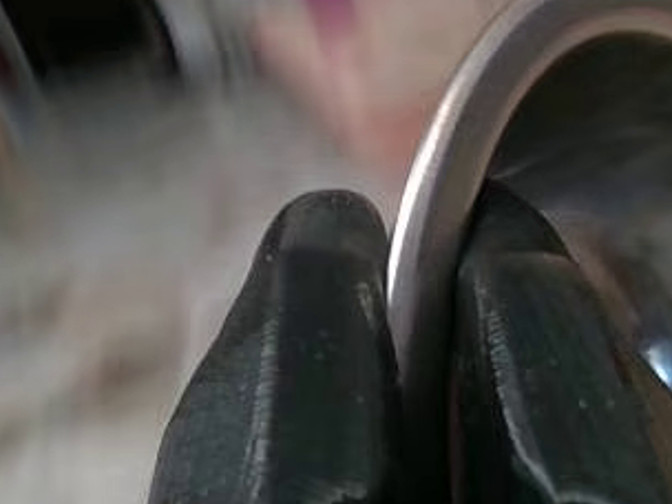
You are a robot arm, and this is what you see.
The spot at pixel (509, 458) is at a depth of 6 cm.
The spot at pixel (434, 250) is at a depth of 8 cm.
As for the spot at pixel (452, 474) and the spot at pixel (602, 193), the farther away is the spot at pixel (602, 193).
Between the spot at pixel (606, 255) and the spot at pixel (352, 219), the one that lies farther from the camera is the spot at pixel (606, 255).
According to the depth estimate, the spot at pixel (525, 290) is 7 cm from the camera.
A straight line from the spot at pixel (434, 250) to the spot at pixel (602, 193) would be 7 cm long.
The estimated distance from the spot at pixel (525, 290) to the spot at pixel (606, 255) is 8 cm.
